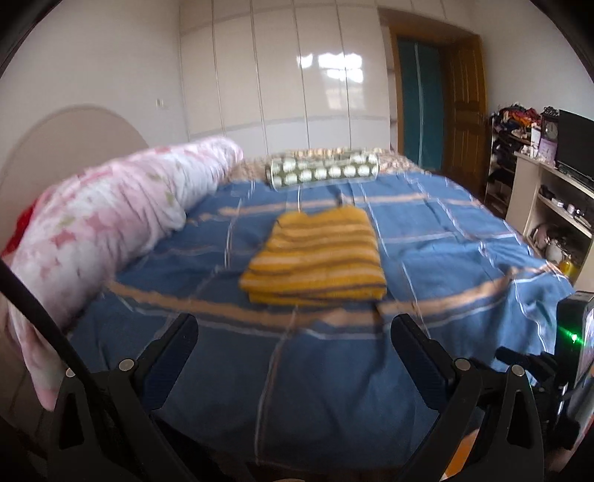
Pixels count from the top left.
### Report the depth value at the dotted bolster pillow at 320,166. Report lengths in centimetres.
Somewhere near 74.8 centimetres.

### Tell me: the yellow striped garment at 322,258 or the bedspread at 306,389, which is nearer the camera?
Going with the bedspread.

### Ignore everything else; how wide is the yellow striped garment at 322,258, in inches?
Something like 7.7 inches.

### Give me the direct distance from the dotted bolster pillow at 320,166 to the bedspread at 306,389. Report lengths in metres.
The distance is about 0.695 metres.

